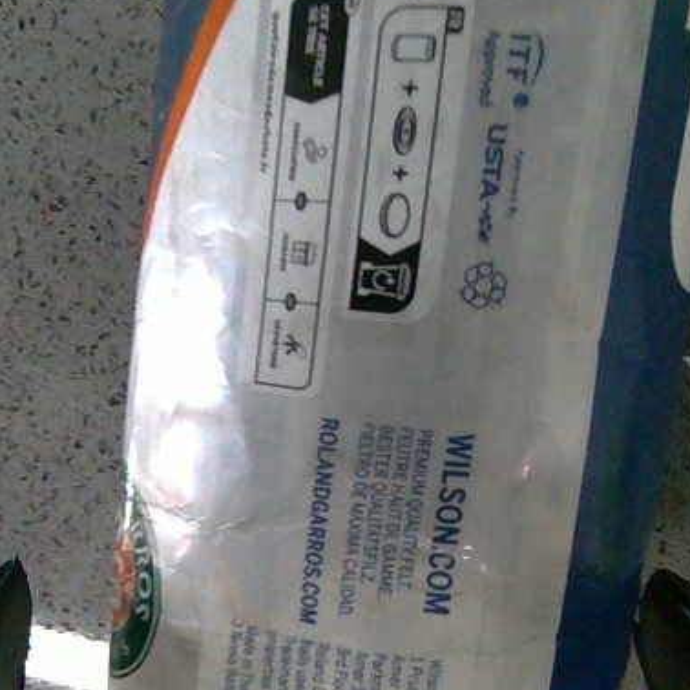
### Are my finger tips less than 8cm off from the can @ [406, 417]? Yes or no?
Yes.

